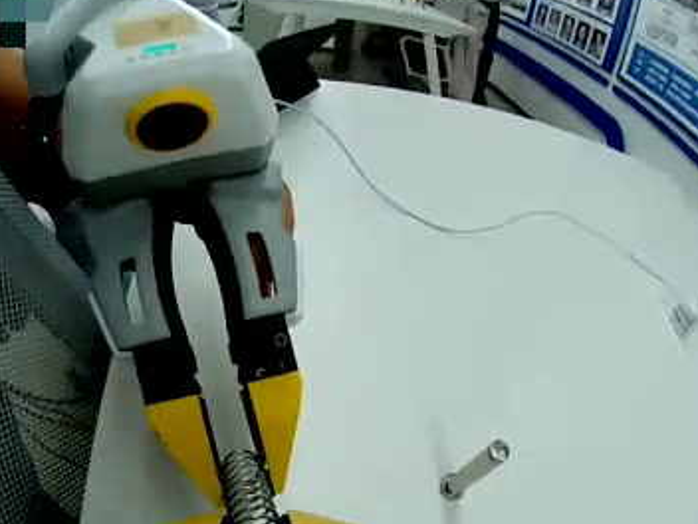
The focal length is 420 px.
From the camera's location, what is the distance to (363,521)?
19.7 cm

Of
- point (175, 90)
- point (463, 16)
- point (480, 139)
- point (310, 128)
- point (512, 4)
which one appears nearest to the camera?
point (175, 90)

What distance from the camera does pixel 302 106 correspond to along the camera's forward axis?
58.7 centimetres

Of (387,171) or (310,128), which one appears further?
(310,128)

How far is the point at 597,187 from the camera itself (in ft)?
2.042

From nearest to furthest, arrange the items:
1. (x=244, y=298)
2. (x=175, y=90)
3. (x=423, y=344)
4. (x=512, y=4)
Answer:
1. (x=175, y=90)
2. (x=244, y=298)
3. (x=423, y=344)
4. (x=512, y=4)

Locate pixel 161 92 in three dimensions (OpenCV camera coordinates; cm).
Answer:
(-4.9, -4.9, 10.2)

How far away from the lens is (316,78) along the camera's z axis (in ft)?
2.097

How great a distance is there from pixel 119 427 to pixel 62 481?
0.176 feet

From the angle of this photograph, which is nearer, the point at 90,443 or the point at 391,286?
the point at 90,443

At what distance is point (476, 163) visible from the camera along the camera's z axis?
0.546 metres

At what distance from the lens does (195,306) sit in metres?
0.282

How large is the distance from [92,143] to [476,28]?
8.700ft

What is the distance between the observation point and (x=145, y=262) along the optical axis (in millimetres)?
143

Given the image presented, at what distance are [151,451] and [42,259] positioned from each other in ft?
0.453

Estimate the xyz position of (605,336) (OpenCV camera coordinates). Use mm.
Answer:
(258, 61, 353)

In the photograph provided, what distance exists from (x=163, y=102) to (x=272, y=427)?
0.378 ft

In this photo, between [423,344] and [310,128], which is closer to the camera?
[423,344]

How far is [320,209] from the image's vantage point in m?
0.394

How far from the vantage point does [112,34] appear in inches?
3.96

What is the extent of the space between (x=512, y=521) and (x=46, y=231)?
0.347 metres

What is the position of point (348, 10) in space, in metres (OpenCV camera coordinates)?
(0.061, -1.236, 1.803)

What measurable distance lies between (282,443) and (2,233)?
0.645ft
